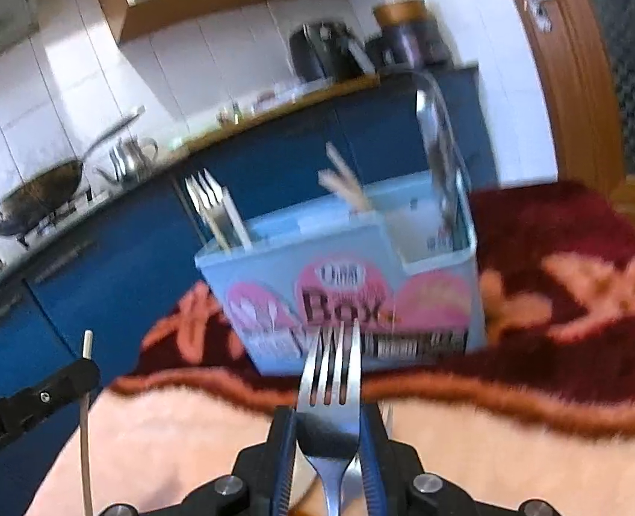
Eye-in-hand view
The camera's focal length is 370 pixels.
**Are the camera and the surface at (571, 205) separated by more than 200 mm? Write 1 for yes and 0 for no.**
1

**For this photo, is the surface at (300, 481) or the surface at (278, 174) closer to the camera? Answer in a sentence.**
Measured from the camera, the closer of the surface at (300, 481) and the surface at (278, 174) is the surface at (300, 481).

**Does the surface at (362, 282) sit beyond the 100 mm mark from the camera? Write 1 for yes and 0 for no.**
1

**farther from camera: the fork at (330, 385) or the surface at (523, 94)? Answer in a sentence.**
Looking at the fork at (330, 385) and the surface at (523, 94), the one further back is the surface at (523, 94).

